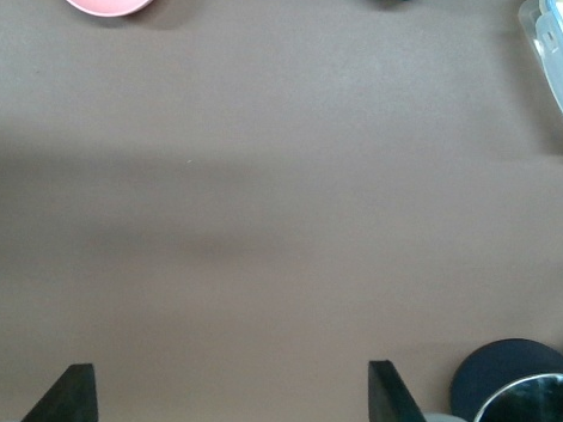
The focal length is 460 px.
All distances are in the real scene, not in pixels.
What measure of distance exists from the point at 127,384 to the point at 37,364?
0.127 m

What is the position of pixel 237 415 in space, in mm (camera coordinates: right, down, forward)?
(-61, 279, 634)

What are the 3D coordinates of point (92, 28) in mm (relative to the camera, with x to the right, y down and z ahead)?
(-220, -213, 523)

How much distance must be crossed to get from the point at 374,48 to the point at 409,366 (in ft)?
1.320

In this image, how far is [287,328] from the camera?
1.979 ft

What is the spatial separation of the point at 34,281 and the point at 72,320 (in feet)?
0.237

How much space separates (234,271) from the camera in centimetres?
58.7

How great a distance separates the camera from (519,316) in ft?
1.949

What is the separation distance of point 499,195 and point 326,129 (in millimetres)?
221

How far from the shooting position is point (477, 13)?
514 mm

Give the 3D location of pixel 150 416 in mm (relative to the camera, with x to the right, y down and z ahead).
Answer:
(-182, 285, 638)

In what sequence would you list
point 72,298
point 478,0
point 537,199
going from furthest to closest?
point 72,298
point 537,199
point 478,0

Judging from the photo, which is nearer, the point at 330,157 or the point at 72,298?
the point at 330,157

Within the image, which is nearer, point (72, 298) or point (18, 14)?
point (18, 14)

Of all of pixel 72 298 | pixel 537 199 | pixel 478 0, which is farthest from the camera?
pixel 72 298

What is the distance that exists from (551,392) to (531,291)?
124mm

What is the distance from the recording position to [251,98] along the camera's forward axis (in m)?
0.538

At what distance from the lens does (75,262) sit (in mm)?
589

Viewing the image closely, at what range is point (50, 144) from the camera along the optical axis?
1.819 ft

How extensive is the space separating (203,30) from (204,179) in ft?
0.570

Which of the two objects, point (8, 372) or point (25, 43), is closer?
point (25, 43)

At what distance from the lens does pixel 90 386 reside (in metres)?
0.145

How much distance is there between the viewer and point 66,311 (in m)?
0.605
